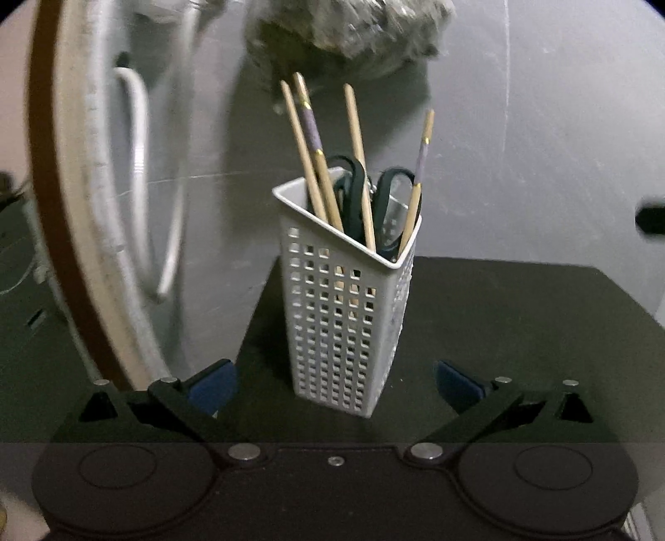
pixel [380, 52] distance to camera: 27.8cm
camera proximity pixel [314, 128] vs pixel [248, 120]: pixel [314, 128]
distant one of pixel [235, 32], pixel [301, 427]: pixel [235, 32]
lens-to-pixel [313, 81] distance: 30.3cm
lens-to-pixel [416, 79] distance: 39.1cm
